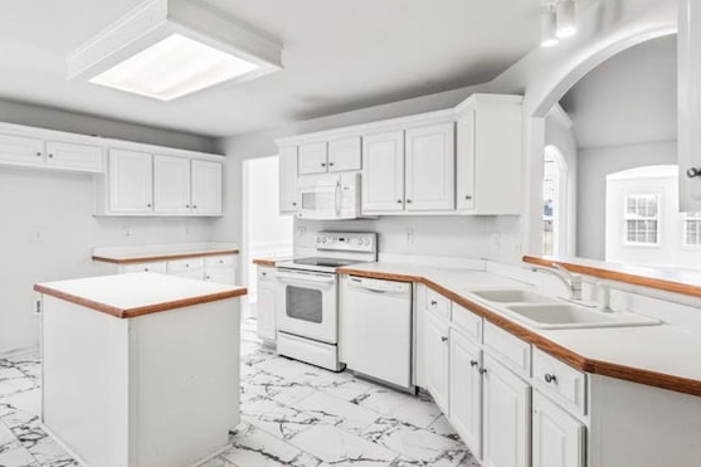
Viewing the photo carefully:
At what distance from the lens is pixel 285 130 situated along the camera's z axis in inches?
186

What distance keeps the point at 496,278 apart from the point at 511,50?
1539 millimetres

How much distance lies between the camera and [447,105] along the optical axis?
11.2 ft

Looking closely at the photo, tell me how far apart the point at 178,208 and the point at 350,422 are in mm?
3474

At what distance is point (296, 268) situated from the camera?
3.67m

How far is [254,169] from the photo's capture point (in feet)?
18.8

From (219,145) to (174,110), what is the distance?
4.49ft

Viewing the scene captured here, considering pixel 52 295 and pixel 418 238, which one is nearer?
pixel 52 295

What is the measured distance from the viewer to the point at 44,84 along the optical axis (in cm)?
341

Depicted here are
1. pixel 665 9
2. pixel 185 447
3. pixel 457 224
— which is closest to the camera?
pixel 665 9

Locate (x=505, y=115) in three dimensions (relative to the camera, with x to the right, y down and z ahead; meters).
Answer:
(1.08, -0.82, 2.73)

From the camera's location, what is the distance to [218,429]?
89.3 inches

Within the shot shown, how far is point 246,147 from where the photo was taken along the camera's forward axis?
518 cm

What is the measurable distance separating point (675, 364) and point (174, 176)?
4942 mm

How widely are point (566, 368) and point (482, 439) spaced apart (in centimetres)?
84

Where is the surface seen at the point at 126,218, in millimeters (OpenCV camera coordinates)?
(-2592, -177, 4753)

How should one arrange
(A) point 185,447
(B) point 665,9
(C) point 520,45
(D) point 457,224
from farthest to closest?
1. (D) point 457,224
2. (C) point 520,45
3. (A) point 185,447
4. (B) point 665,9

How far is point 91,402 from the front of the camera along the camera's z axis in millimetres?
2113

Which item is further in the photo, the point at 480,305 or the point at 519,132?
the point at 519,132

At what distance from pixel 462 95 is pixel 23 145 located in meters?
3.91

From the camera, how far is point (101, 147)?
4232mm

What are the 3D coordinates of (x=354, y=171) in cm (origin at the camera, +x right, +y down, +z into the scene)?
(4, -57, 367)

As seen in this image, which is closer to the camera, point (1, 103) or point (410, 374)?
point (410, 374)
